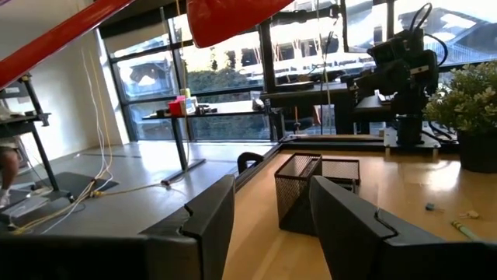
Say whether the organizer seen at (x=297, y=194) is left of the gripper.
Nope.
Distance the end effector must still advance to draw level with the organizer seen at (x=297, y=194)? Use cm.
25.0
